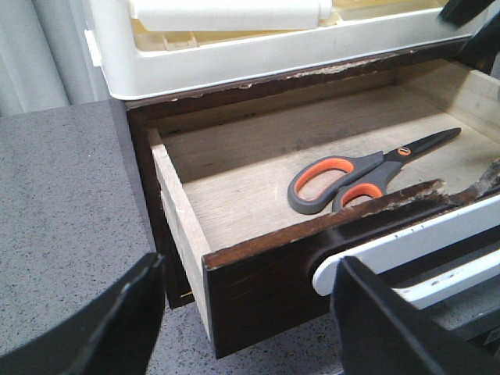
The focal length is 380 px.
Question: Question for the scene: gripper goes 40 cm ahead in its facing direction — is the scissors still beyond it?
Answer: No

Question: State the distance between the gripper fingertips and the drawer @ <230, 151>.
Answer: 23.7 cm

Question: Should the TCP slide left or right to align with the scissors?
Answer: Right

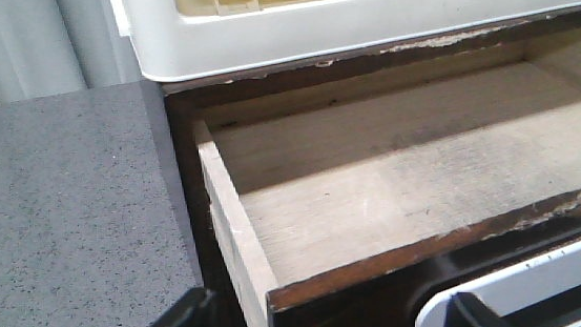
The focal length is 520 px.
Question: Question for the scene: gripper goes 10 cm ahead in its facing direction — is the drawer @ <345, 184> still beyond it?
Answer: Yes

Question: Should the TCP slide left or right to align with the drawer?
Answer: Right

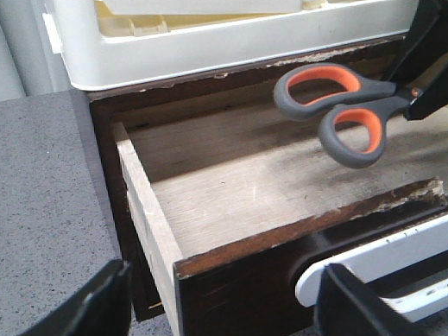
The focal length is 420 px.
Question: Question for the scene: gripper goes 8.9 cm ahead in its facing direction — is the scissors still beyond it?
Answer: Yes

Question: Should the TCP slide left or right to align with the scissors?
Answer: Right

